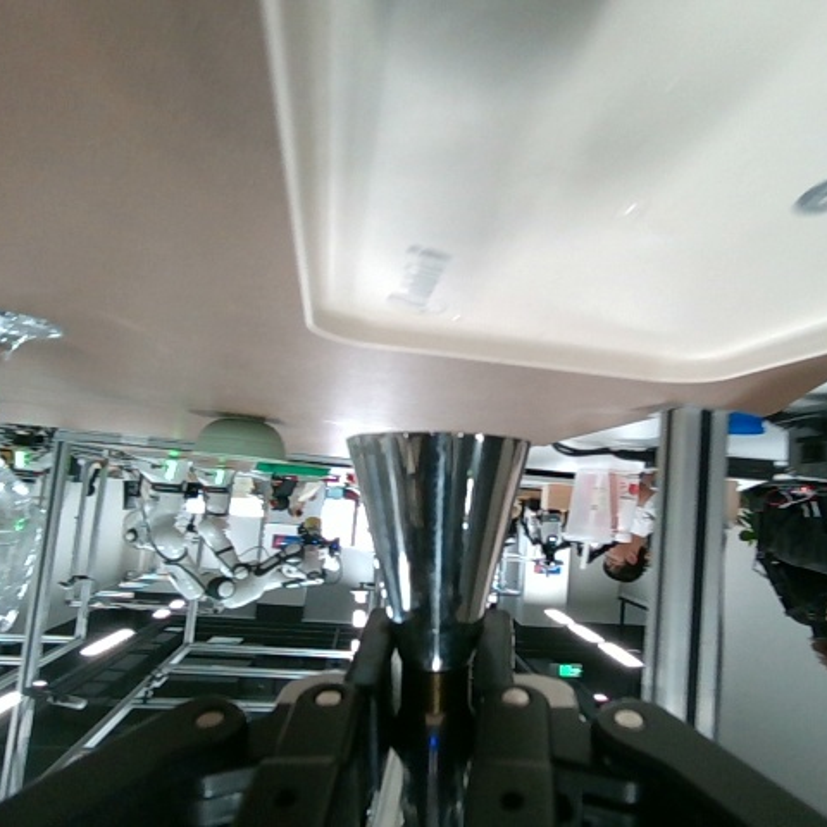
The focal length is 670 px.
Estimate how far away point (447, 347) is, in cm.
36.2
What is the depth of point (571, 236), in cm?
22.0
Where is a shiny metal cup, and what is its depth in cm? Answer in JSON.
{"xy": [436, 490], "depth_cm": 13.5}
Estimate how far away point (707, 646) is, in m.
0.455
